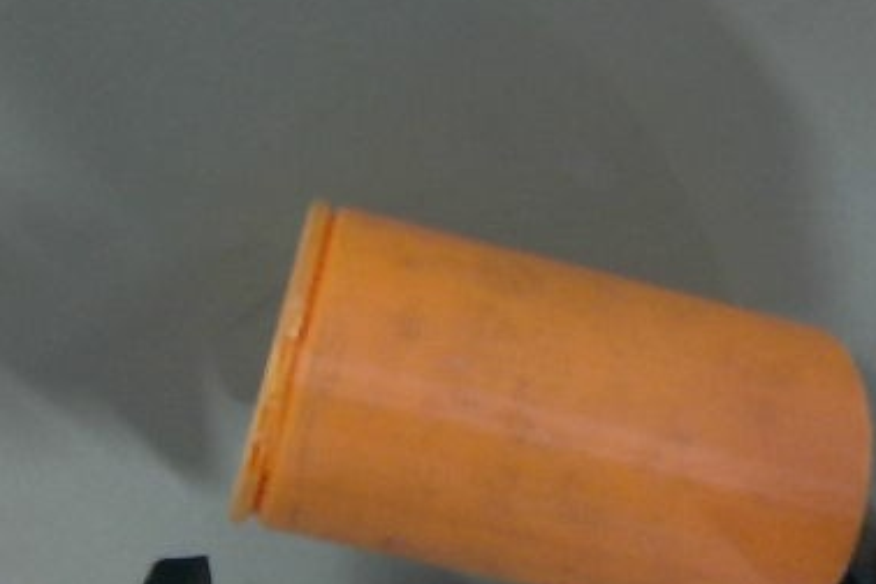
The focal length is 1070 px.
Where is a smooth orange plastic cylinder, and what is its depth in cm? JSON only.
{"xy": [561, 420], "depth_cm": 13.7}
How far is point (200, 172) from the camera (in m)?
0.171
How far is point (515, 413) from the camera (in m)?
0.136
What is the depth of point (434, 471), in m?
0.136
